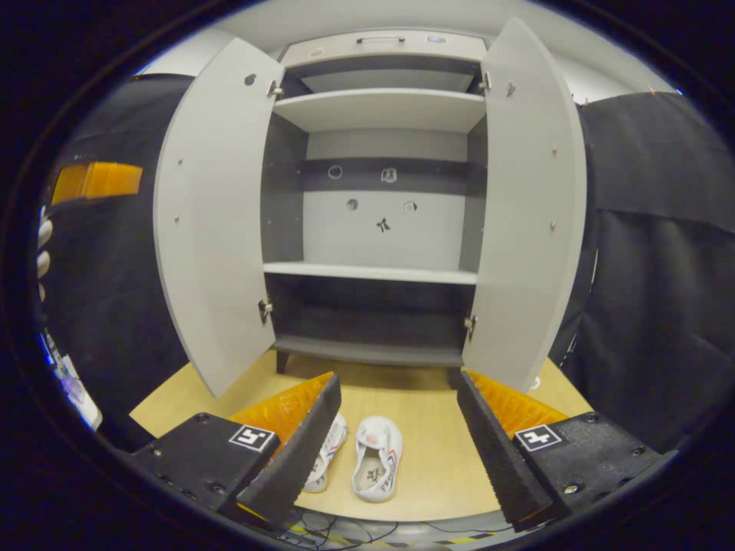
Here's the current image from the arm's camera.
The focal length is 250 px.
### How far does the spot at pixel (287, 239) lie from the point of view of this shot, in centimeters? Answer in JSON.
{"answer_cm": 65.3}

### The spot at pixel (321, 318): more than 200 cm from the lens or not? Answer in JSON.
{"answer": false}

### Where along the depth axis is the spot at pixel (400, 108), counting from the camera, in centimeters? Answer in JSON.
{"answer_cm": 45.2}

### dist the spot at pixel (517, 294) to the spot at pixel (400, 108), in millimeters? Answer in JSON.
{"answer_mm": 531}

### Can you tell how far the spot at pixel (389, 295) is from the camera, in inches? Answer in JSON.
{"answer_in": 30.4}

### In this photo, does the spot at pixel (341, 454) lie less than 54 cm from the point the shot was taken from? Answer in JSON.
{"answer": true}

